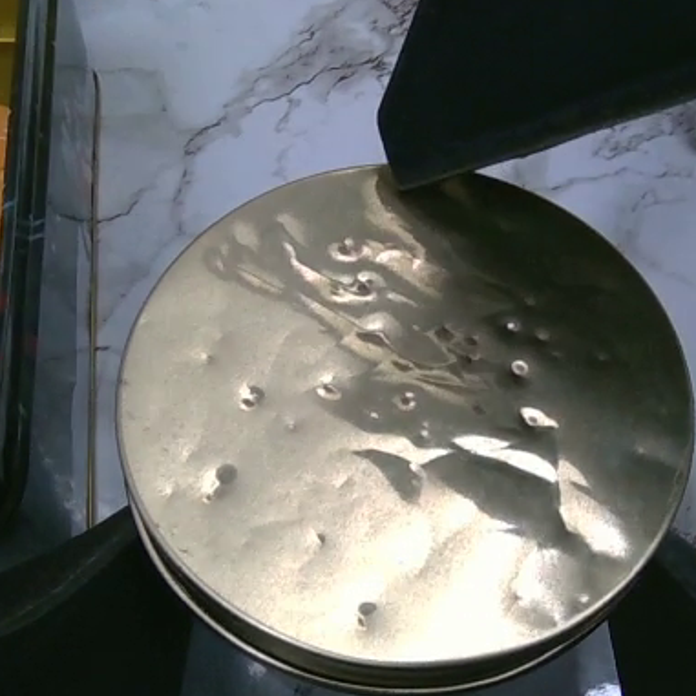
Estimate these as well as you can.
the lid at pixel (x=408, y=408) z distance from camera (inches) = 3.9
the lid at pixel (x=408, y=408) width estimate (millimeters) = 78
